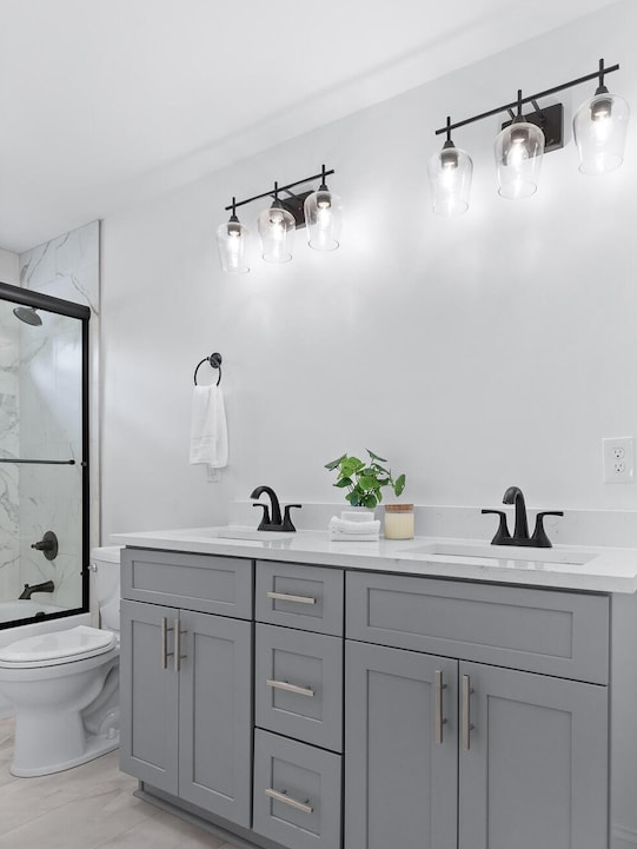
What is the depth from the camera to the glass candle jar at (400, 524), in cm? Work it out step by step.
Edge pixels: (398, 503), (398, 540)
Actual span across the line of sight ≈ 12.0 cm
Apparent span = 540 - 503 = 37 px
Focal length ≈ 600 px
Depth = focal length * actual span / apparent span = 600 * 12.0 / 37 = 194.6 cm
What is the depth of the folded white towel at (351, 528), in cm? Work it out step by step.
Edge pixels: (329, 528), (380, 528)
Actual span across the line of sight ≈ 15.5 cm
Apparent span = 380 - 329 = 51 px
Depth = focal length * actual span / apparent span = 600 * 15.5 / 51 = 182.4 cm
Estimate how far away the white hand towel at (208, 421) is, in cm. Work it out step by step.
Edge pixels: (210, 384), (209, 468)
Actual span across the line of sight ≈ 34.8 cm
Apparent span = sqrt((210 - 209)^2 + (468 - 384)^2) = 84 px
Depth = focal length * actual span / apparent span = 600 * 34.8 / 84 = 248.6 cm
